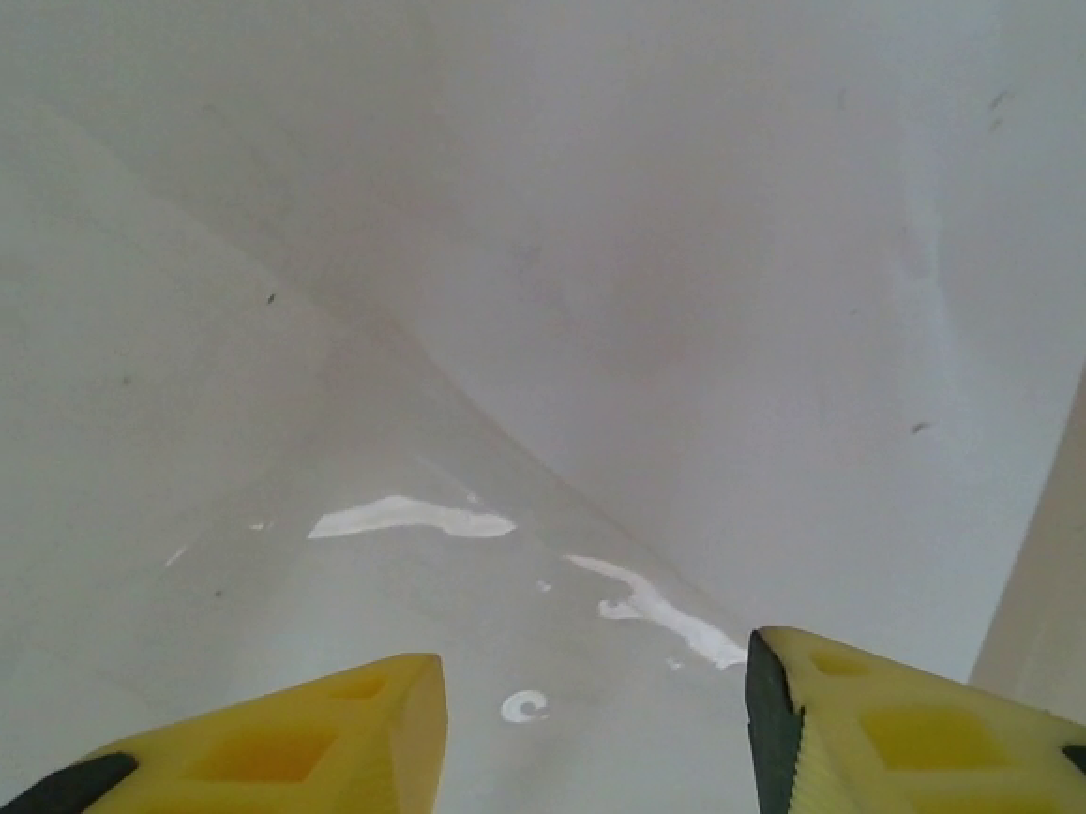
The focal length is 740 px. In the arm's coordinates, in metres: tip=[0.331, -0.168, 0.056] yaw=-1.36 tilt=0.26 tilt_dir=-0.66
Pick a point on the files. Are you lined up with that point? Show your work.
Files: pixel (389, 578)
Spot straight below the gripper: (548, 521)
Error right in the image: about -0.029 m
Error up in the image: about -0.008 m
Image right, in the arm's axes = (cos(yaw), sin(yaw)) = (cos(-1.36), sin(-1.36)) = (0.209, -0.978)
Image up, in the arm's axes = (-sin(yaw), cos(yaw)) = (0.978, 0.209)
Move = error right * image right + error up * image up = -0.029 * (0.209, -0.978) + (-0.008) * (0.978, 0.209) = (-0.014, 0.027) m
Goal = tip + move = (0.331, -0.168) + (-0.014, 0.027) = (0.317, -0.141) m
Length of the move = sqrt((-0.014)^2 + 0.027^2) = 0.030 m
Lined up (within 0.02 m)? 0.030 >= 0.02, so no
